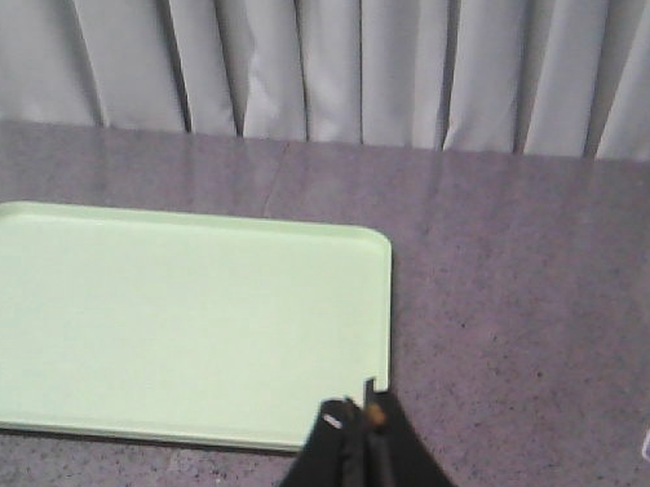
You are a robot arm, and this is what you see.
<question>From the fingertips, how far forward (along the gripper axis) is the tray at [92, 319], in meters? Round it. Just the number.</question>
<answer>0.33</answer>
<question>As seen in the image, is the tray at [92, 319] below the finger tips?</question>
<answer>no</answer>
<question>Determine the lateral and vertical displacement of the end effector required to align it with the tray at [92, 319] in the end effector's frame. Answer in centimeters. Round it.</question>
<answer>left 20, down 13</answer>
